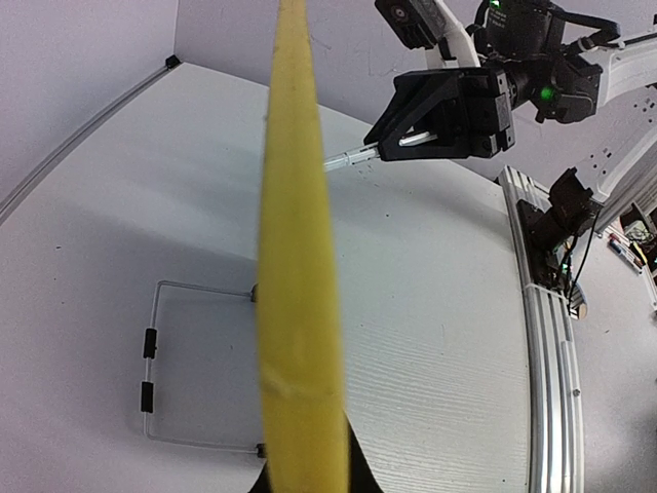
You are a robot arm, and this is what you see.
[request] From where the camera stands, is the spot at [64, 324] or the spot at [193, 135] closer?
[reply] the spot at [64, 324]
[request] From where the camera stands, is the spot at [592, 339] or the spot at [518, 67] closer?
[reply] the spot at [518, 67]
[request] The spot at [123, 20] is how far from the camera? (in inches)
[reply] ~17.5 inches
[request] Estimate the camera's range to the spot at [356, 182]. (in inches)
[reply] ~20.6 inches
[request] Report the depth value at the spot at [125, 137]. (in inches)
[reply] ~18.0 inches
